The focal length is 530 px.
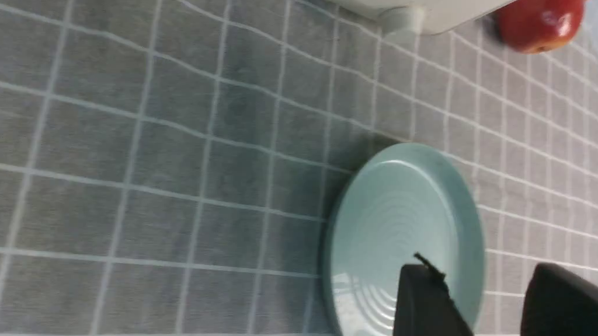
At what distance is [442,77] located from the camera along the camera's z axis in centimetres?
50.1

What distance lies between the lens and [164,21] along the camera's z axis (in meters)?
0.305

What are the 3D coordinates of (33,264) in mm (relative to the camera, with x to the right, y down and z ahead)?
(-125, 46, 245)

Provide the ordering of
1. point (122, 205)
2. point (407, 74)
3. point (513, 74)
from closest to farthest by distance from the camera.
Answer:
point (122, 205), point (407, 74), point (513, 74)

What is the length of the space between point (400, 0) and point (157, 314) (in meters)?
0.259

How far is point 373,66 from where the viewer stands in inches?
17.03

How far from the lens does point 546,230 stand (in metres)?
0.614

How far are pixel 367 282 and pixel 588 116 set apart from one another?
0.505 metres

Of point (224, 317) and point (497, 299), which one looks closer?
point (224, 317)

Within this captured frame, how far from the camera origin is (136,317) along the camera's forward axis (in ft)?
0.907

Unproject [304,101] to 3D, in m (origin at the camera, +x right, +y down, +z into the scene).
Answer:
(0.004, -0.047, 0.375)

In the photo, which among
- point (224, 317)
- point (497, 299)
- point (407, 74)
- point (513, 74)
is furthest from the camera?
point (513, 74)

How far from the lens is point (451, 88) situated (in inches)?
20.09

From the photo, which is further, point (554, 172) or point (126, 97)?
point (554, 172)

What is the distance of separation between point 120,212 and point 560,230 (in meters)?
0.546

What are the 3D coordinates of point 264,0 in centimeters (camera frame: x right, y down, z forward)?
(-2.4, -11.5, 35.9)

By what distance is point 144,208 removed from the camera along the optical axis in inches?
11.22

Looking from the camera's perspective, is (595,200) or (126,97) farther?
(595,200)

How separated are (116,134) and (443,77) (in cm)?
33.0

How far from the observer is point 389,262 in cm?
41.6

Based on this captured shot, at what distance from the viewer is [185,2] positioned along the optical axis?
1.040ft

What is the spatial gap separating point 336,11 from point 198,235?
209 millimetres

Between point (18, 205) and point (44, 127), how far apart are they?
3.9cm
